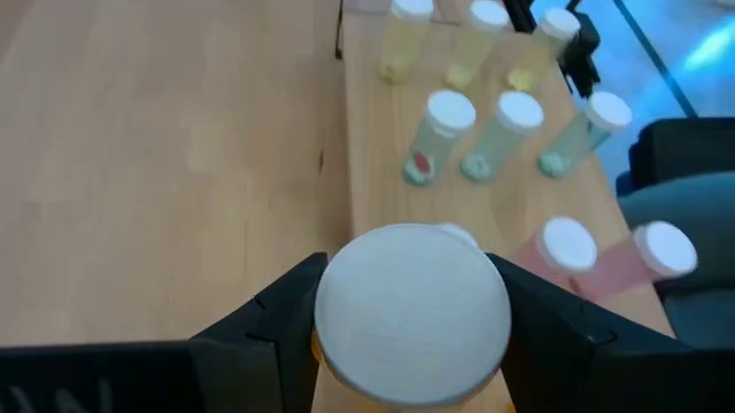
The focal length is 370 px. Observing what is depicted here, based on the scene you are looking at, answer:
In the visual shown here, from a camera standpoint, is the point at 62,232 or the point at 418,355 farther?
the point at 62,232

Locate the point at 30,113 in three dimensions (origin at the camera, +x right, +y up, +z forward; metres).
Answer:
(-0.245, 0.070, 0.265)

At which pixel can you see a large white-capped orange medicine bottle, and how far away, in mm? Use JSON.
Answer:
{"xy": [414, 312], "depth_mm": 85}

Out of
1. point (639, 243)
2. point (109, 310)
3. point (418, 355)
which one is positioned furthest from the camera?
point (109, 310)

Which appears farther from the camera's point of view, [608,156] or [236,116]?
[608,156]

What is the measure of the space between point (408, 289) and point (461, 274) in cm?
1.4

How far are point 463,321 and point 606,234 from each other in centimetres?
22.4

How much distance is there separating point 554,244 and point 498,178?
102mm

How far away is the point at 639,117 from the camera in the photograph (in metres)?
1.809

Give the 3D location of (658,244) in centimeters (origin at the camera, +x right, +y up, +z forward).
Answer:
(14.0, -1.7, 17.9)

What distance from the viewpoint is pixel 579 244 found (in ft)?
0.556

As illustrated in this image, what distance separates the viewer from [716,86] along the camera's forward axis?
2081 millimetres

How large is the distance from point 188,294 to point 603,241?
27.5cm

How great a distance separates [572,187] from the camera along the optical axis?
0.271 meters

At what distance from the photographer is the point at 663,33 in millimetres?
2263

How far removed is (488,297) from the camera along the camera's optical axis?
8.7cm

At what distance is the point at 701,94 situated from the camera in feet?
6.617

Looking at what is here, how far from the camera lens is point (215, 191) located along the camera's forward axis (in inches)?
10.47
